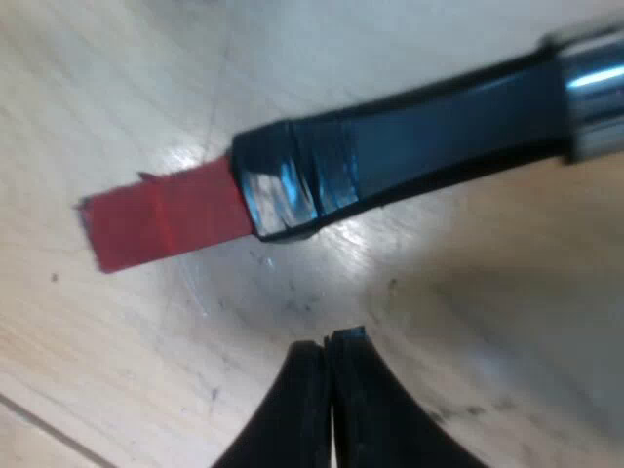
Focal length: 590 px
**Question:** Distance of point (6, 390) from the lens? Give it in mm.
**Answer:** Maybe 218 mm.

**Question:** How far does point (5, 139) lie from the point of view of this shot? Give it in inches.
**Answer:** That's 7.6 in.

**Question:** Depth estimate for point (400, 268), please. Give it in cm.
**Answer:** About 15.5 cm.

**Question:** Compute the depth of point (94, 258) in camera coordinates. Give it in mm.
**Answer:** 191 mm, roughly.

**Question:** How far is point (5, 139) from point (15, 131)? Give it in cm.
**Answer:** It's about 0.5 cm.

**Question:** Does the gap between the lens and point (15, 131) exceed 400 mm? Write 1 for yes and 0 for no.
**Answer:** 0

